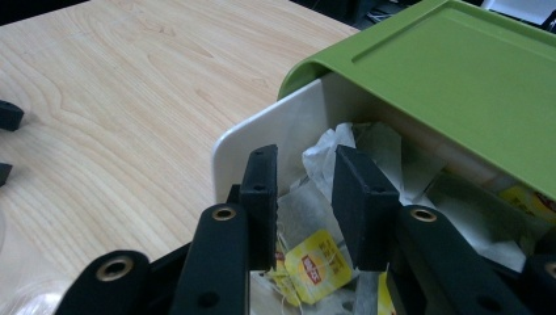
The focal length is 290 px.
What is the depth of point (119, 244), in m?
0.194
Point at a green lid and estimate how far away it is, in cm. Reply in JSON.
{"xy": [453, 62], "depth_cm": 13.3}
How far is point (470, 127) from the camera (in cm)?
10.2
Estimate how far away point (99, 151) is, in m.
0.243
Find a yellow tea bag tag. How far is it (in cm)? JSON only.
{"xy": [319, 271], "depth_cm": 14.4}
